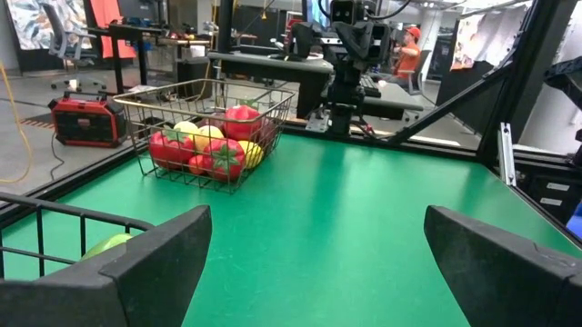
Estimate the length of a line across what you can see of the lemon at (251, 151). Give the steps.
True size ≈ 4.5 cm
Endpoints: (249, 141), (255, 165)
Size in the image = √((255 − 249)² + (165 − 141)²) = 25 px
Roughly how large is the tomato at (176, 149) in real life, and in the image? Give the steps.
True size ≈ 7.0 cm
Endpoints: (149, 149), (193, 149)
Size in the image = 193 − 149 = 44 px
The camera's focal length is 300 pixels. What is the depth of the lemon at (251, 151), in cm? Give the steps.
Distance = focal length × true size / size in the image = 300 × 4.5 / 25 = 54.0 cm
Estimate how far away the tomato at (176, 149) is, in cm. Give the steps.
Distance = focal length × true size / size in the image = 300 × 7.0 / 44 = 47.7 cm
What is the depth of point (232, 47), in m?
1.20
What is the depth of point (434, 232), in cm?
10.2
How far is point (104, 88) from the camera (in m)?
3.93
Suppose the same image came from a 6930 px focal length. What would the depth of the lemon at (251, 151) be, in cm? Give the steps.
Distance = focal length × true size / size in the image = 6930 × 4.5 / 25 = 1247.4 cm
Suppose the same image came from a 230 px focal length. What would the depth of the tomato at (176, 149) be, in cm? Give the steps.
Distance = focal length × true size / size in the image = 230 × 7.0 / 44 = 36.6 cm
